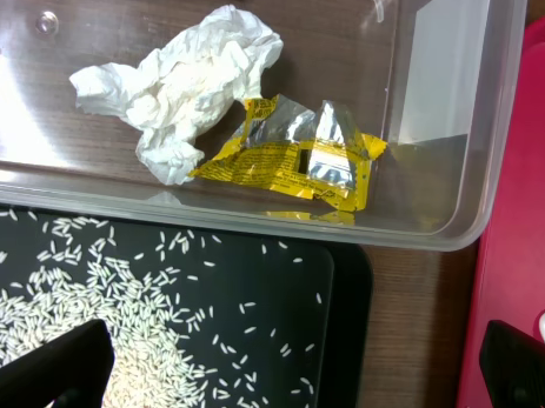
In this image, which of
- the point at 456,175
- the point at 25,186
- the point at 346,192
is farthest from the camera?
the point at 346,192

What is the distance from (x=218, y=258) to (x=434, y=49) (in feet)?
0.548

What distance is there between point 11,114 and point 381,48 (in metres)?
0.219

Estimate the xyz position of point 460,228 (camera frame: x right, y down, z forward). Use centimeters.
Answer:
(7.6, 1.0, 14.8)

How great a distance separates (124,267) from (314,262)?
111mm

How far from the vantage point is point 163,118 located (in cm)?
19.8

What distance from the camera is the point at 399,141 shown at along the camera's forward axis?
0.734 feet

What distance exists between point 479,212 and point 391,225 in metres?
0.035

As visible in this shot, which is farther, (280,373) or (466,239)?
(280,373)

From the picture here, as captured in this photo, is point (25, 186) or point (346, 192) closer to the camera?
point (25, 186)

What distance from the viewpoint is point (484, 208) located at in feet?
0.481

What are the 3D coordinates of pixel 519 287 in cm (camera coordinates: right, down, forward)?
(17.5, 5.9, 25.7)

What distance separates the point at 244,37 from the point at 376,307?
0.590 ft

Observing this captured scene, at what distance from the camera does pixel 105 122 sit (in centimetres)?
22.2

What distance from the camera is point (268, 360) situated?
23.4 cm

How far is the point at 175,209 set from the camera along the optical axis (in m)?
0.135

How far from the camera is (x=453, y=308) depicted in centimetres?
25.2

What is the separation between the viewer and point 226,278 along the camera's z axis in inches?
9.04

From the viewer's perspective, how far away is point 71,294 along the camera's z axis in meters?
0.219

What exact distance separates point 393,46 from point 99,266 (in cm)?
22.1

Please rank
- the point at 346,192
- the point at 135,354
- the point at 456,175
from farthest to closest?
the point at 135,354 > the point at 346,192 > the point at 456,175

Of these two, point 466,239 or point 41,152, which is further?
point 41,152

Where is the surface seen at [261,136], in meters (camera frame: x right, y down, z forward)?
(-0.005, -0.033, 0.192)
